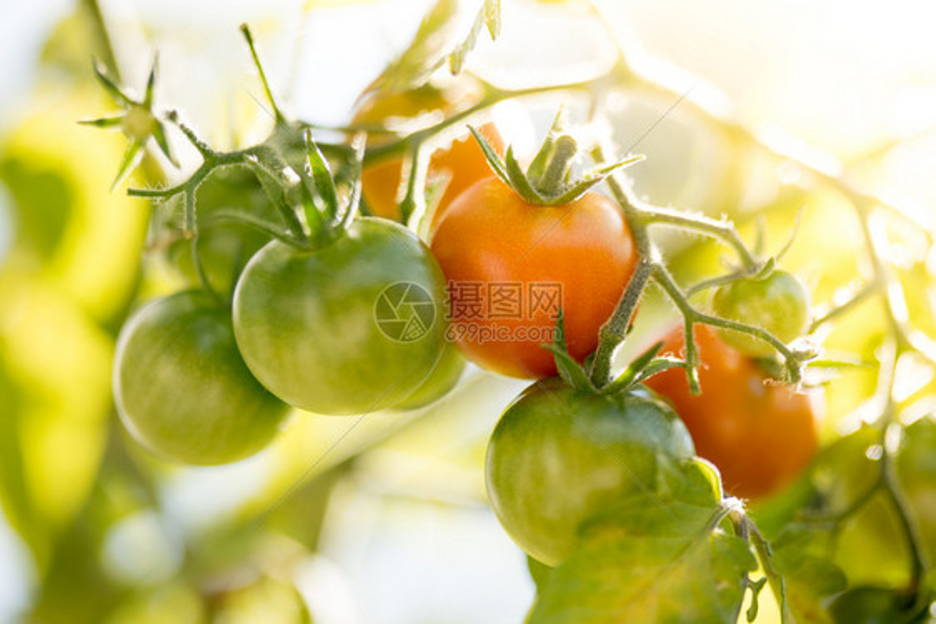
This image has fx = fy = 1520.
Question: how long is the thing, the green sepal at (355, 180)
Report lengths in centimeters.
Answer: 1.8 centimeters

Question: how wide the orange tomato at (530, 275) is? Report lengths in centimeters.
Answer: 3.7 centimeters

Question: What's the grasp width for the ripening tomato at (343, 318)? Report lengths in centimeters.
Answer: 3.8 centimeters

